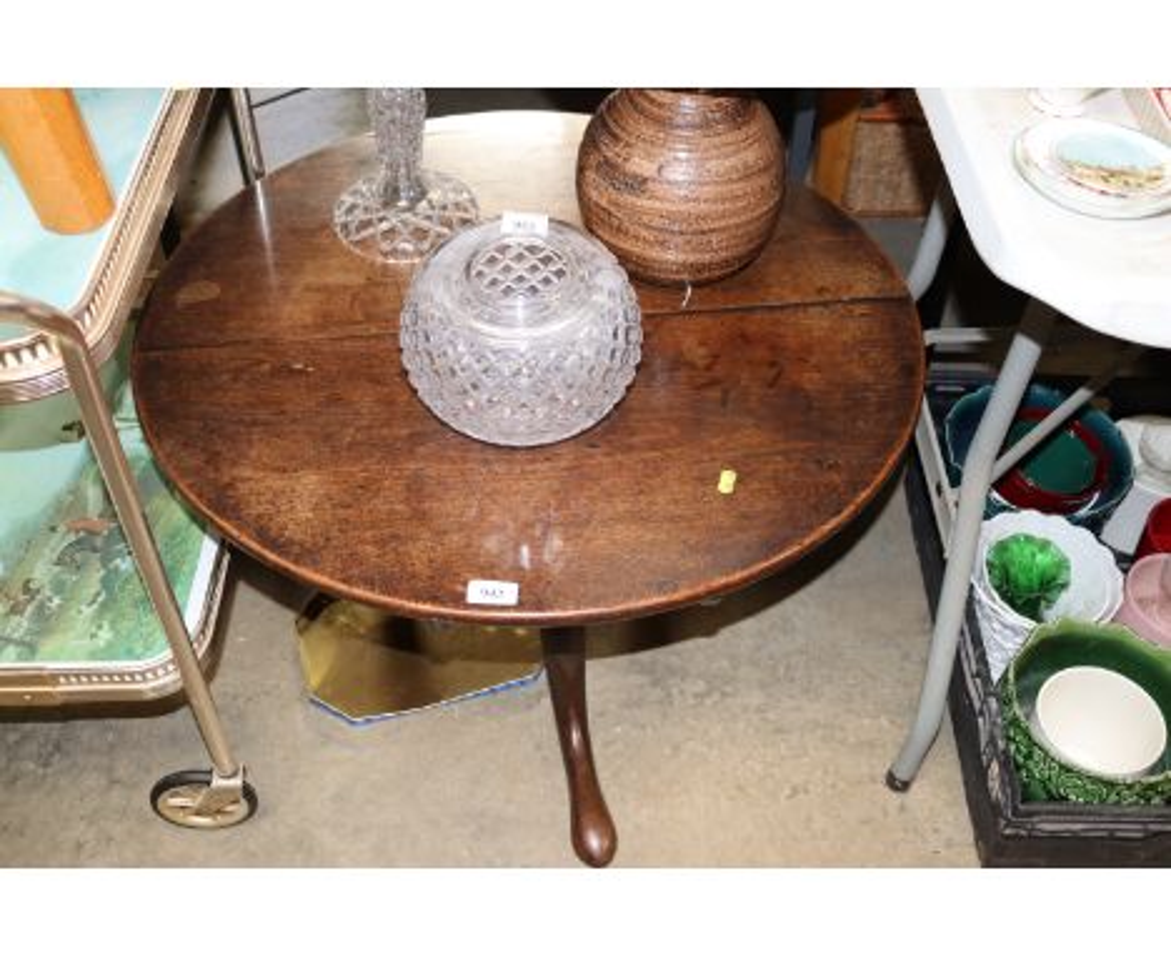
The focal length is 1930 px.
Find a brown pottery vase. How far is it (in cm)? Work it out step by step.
Position in the image: (681, 181)
Edges: (579, 171), (781, 191)
Apparent size = √((781 - 579)² + (191 - 171)²) = 203 px
Actual size ≈ 19.5 cm
Depth = focal length · actual size / apparent size = 1930 · 19.5 / 203 = 185.4 cm
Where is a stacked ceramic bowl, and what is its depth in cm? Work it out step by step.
Position in the image: (1052, 466)
Edges: (944, 424), (1129, 486)
Apparent size = √((1129 - 944)² + (486 - 424)²) = 195 px
Actual size ≈ 23.6 cm
Depth = focal length · actual size / apparent size = 1930 · 23.6 / 195 = 233.6 cm
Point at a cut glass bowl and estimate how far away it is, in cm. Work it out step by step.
Position in the image: (521, 334)
Edges: (401, 336), (641, 329)
Apparent size = √((641 - 401)² + (336 - 329)²) = 240 px
Actual size ≈ 21.7 cm
Depth = focal length · actual size / apparent size = 1930 · 21.7 / 240 = 174.5 cm
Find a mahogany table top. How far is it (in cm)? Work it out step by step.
Position in the image: (561, 511)
Edges: (133, 376), (914, 421)
Apparent size = √((914 - 133)² + (421 - 376)²) = 782 px
Actual size ≈ 74.2 cm
Depth = focal length · actual size / apparent size = 1930 · 74.2 / 782 = 183.1 cm
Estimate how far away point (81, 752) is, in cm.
225.2
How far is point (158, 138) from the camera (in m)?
1.84
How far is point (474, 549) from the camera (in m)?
1.74
